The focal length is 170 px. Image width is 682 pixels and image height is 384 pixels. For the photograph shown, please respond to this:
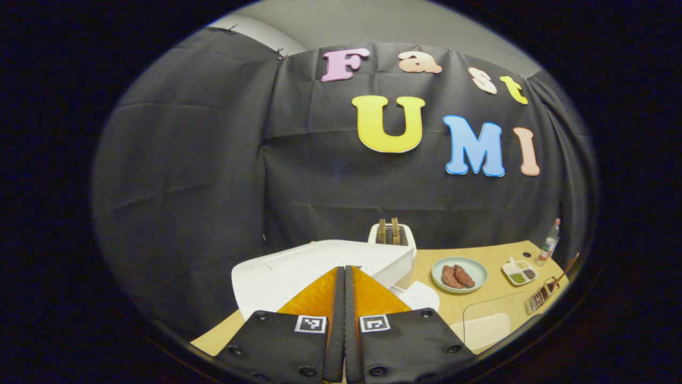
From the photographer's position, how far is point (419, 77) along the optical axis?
1.944 ft

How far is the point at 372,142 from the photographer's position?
704 millimetres

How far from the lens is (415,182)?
0.685 meters

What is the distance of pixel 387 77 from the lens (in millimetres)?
645

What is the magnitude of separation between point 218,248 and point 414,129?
1090mm

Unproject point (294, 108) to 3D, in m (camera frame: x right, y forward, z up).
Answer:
(-0.268, 0.808, 0.538)

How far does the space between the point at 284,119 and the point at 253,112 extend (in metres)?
0.198

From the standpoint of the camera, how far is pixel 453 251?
60.2cm

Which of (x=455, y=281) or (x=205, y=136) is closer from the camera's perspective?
(x=455, y=281)

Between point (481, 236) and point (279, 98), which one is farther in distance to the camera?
point (279, 98)

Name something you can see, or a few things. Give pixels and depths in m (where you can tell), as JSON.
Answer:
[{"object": "plate", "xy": [477, 267], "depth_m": 0.421}, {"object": "spoon", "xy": [565, 269]}, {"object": "toaster", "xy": [391, 237], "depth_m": 0.455}, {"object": "divided grain dish", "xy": [519, 271]}, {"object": "clear tray", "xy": [485, 328]}, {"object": "white rice cooker", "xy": [319, 261]}]

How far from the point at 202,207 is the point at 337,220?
2.108ft

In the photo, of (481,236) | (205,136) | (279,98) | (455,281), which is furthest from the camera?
(279,98)

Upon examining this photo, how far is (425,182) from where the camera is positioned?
2.202 feet

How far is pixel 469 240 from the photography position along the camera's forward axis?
2.042 ft

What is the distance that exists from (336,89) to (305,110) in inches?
8.16

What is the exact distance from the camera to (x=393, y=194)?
72.2 centimetres

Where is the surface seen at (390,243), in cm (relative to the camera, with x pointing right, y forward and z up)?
(13.5, 44.4, -15.6)
